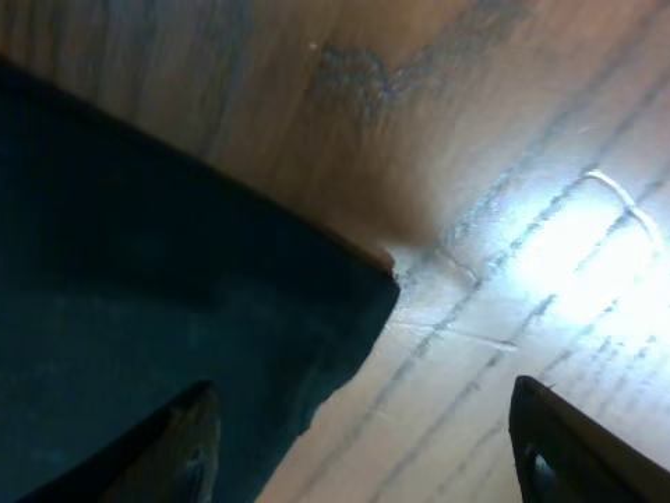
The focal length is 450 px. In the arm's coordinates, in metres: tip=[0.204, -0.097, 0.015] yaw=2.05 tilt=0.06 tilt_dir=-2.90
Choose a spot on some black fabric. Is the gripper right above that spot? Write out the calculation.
Black fabric: pixel (122, 280)
Spot straight below the gripper: (360, 345)
Error right in the picture ≈ -0.058 m
Error up in the picture ≈ 0.021 m
Picture right, in the arm's axes = (cos(yaw), sin(yaw)) = (cos(2.05), sin(2.05)) = (-0.461, 0.887)
Picture up, in the arm's axes = (-sin(yaw), cos(yaw)) = (-0.887, -0.461)
Move = error right × picture right + error up × picture up = -0.058 × (-0.461, 0.887) + 0.021 × (-0.887, -0.461) = (0.008, -0.061) m
New position = tip + move = (0.204, -0.097) + (0.008, -0.061) = (0.212, -0.158) m
Distance to move = √(0.008² + (-0.061)²) = 0.062 m
Lined up (within 0.02 m)? 0.062 ≥ 0.02, so no
